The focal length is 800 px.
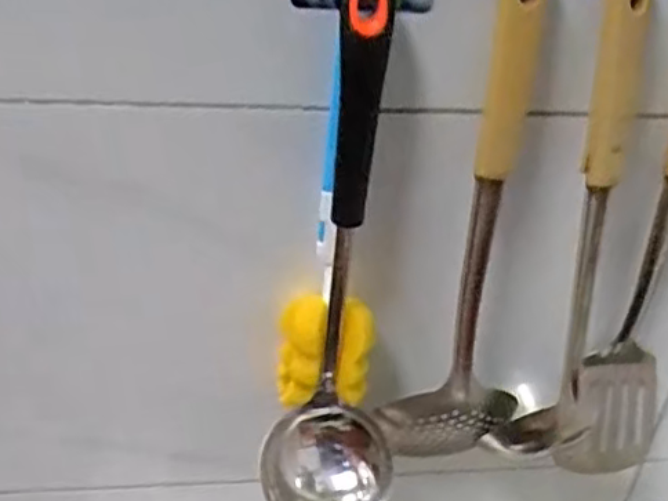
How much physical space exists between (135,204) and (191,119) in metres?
0.081

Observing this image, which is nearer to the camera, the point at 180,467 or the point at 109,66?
the point at 109,66

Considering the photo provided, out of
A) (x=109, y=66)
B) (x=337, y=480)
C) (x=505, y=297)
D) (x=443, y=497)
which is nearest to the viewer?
(x=109, y=66)

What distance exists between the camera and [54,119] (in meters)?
0.434

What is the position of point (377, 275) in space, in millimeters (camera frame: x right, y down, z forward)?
(29, 17, 541)

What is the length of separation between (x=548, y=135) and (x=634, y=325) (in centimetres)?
16.6

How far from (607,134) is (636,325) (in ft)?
0.585

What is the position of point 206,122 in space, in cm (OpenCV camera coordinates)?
(-6.9, -6.9, 43.6)

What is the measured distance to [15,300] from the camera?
57.3cm

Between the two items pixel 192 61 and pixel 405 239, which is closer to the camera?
pixel 192 61

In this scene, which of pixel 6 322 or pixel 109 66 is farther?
pixel 6 322

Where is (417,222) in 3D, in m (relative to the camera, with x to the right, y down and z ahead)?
(0.053, -0.018, 0.514)

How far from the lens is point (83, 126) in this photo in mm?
436

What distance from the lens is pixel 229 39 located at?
1.437ft

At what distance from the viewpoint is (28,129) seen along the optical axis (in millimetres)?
438

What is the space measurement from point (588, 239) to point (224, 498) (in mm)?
336

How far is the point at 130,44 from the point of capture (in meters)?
0.421

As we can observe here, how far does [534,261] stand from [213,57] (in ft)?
0.859

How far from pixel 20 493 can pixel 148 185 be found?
27.2cm

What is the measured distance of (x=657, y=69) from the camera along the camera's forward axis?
46.7 centimetres

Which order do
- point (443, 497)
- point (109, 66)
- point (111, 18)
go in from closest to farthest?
point (111, 18), point (109, 66), point (443, 497)

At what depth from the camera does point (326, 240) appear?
1.548 ft

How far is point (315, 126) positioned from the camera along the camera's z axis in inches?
18.00
